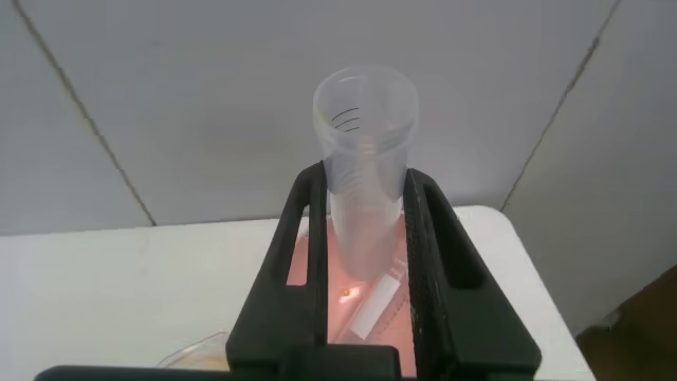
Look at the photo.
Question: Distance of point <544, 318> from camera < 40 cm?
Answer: Yes

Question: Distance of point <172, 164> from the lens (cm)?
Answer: 30.5 cm

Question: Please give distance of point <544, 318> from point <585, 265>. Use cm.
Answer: 32.0 cm

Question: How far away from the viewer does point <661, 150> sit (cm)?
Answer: 36.5 cm

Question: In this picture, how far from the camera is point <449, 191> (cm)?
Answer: 37.5 cm

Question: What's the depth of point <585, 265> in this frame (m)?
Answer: 0.541 m

